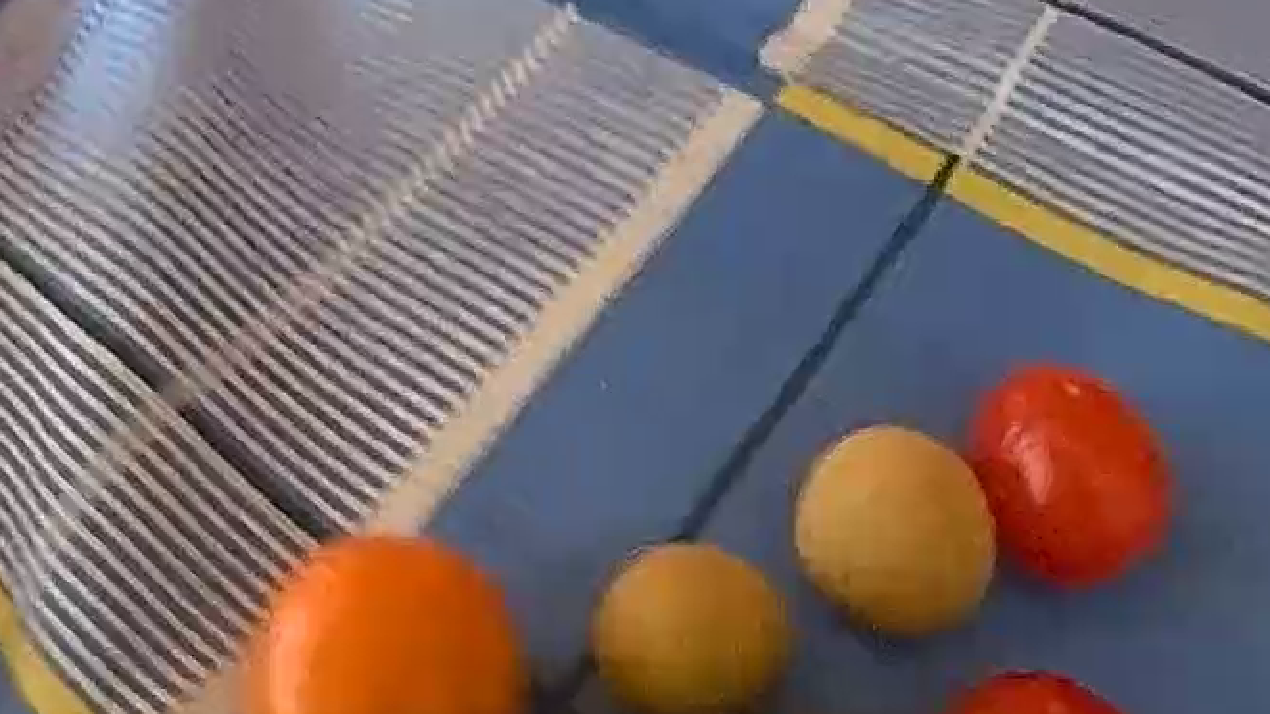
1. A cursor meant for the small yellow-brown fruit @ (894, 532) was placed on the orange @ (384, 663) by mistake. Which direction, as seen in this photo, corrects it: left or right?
right
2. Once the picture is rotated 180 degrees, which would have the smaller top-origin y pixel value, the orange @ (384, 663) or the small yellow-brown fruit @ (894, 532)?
the orange
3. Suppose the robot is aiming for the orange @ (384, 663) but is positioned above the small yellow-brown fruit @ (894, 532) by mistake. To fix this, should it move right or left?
left
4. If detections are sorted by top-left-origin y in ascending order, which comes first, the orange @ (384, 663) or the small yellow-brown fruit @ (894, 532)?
the small yellow-brown fruit
